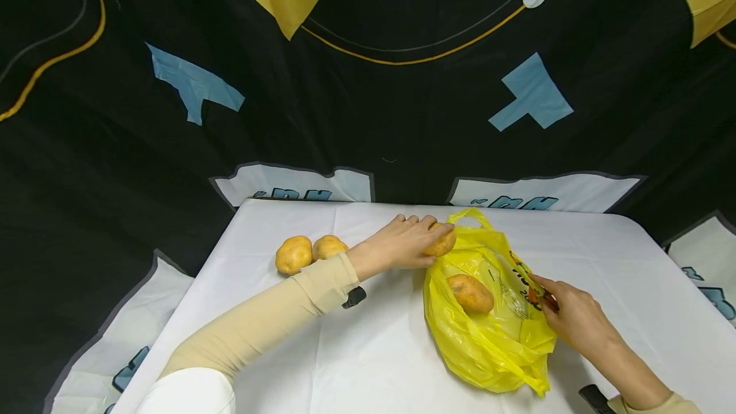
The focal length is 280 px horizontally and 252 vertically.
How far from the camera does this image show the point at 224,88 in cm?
47.7

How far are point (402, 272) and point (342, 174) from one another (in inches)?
11.10

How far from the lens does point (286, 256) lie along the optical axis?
0.525 metres

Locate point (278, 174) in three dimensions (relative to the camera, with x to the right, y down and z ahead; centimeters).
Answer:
(-22.6, -8.3, 65.1)

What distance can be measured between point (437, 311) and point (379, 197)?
1.150 ft

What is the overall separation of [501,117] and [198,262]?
64.3cm

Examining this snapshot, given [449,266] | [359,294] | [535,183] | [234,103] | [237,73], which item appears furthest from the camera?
[535,183]

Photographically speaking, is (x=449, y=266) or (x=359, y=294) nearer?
(x=359, y=294)

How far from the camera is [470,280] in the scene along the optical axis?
49.7cm

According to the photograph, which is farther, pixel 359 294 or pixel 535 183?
pixel 535 183

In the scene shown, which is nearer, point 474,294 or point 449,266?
point 474,294

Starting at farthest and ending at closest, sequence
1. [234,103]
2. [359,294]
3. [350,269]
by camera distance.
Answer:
1. [234,103]
2. [359,294]
3. [350,269]

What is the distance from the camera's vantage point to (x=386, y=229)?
410 millimetres

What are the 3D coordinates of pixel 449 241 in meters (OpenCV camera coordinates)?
(0.122, 0.065, 0.466)

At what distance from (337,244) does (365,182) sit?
0.211 m

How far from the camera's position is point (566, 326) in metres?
0.381

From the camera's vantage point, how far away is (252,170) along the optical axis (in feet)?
2.151

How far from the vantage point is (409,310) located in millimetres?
507

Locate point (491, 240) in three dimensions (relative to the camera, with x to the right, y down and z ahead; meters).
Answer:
(0.239, 0.079, 0.577)

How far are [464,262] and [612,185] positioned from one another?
0.405 meters

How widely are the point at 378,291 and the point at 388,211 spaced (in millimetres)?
241

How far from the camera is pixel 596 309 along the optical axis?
377 mm

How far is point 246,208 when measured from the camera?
2.262ft
